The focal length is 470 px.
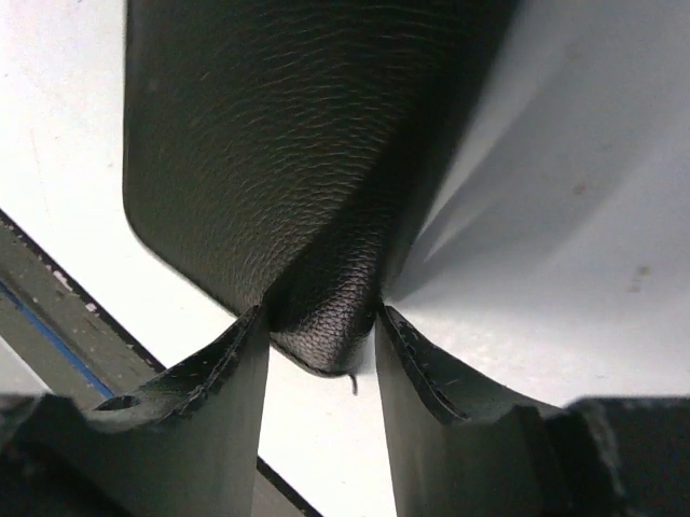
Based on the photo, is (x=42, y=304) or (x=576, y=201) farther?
(x=42, y=304)

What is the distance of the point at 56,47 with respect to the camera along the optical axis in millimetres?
185

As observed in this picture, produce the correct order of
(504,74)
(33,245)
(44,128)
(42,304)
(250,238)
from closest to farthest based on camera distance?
(504,74)
(250,238)
(44,128)
(33,245)
(42,304)

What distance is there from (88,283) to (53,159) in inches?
2.70

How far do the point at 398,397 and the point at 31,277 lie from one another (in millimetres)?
271

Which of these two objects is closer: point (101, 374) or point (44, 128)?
point (44, 128)

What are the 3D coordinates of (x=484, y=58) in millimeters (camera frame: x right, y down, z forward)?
(33, -47, 111)

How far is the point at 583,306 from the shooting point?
0.407 feet

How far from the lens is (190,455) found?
0.06m

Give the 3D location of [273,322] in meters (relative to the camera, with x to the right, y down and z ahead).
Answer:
(-0.025, 0.022, 0.160)

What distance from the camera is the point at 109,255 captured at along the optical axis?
226mm

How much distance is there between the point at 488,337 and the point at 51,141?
211 millimetres

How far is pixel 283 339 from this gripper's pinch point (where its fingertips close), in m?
0.02

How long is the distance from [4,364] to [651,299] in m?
0.43

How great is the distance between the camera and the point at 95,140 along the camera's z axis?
0.20 m

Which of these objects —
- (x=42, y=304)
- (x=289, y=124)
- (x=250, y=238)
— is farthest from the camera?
(x=42, y=304)

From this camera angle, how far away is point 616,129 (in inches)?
4.15

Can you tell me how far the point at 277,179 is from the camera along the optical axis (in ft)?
0.46

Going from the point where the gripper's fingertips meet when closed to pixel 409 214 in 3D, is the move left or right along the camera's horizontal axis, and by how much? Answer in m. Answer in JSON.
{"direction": "right", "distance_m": 0.025}

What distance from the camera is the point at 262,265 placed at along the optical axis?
0.16 metres

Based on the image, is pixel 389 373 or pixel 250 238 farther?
pixel 250 238

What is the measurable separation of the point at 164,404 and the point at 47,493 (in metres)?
0.04

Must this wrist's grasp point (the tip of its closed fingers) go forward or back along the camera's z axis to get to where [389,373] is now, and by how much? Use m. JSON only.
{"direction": "back", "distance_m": 0.037}

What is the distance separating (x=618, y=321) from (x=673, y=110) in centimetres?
5.2

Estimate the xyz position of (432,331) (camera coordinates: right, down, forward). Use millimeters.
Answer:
(28, 23, 151)

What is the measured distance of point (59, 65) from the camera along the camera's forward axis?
0.19 metres

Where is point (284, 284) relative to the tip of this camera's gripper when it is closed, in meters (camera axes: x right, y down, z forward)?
(-0.013, -0.009, 0.004)
